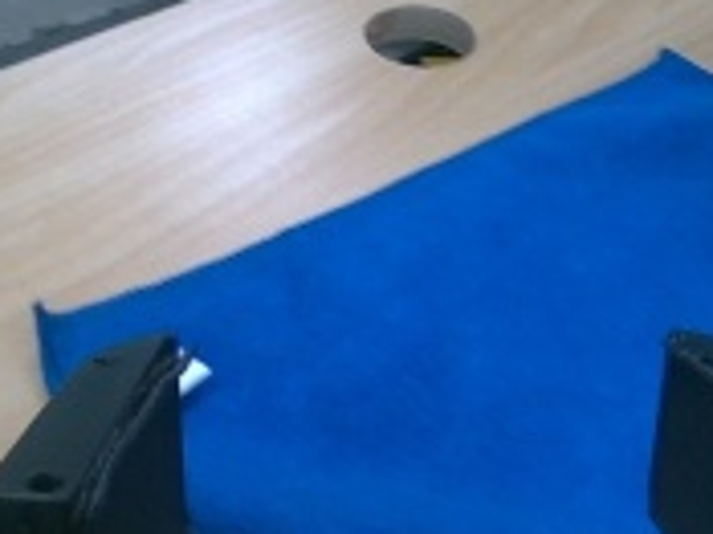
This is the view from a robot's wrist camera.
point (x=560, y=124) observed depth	35.8 centimetres
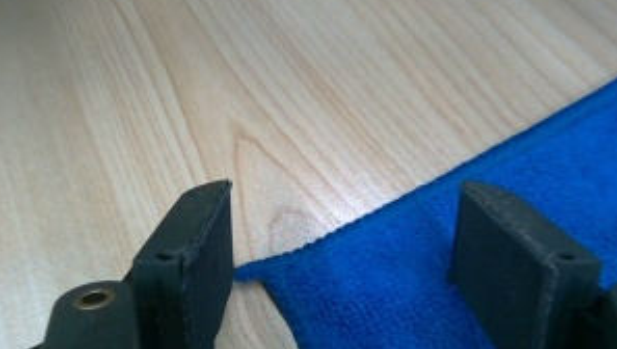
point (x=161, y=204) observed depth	12.6 centimetres
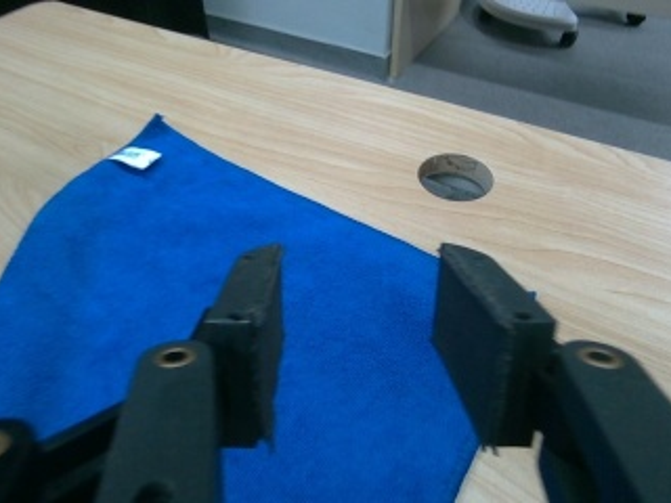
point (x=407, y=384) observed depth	21.1 centimetres
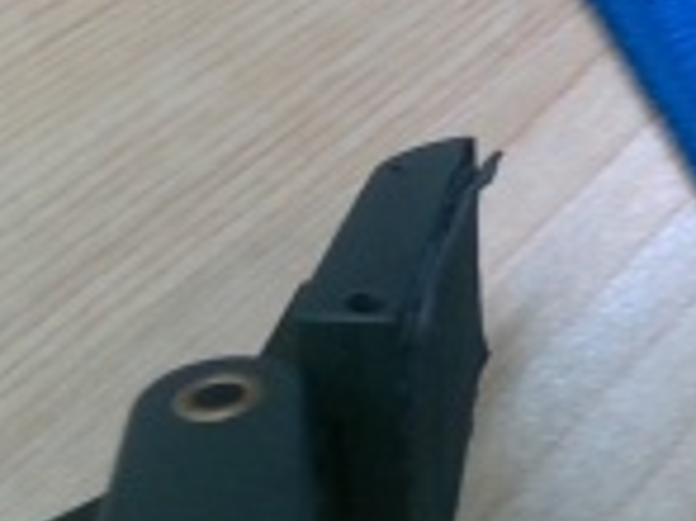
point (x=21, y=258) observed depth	13.6 centimetres
